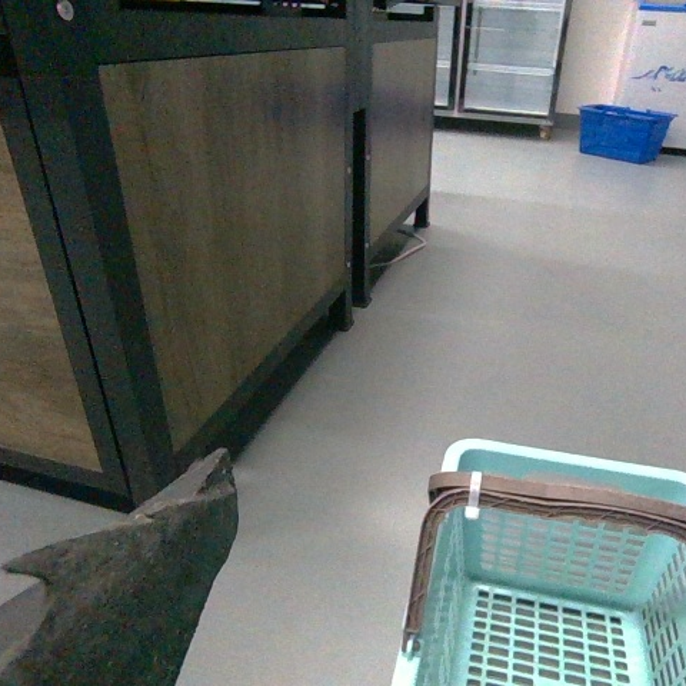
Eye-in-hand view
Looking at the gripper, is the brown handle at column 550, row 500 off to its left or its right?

Right

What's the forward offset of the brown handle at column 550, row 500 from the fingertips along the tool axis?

Approx. 0.250 m

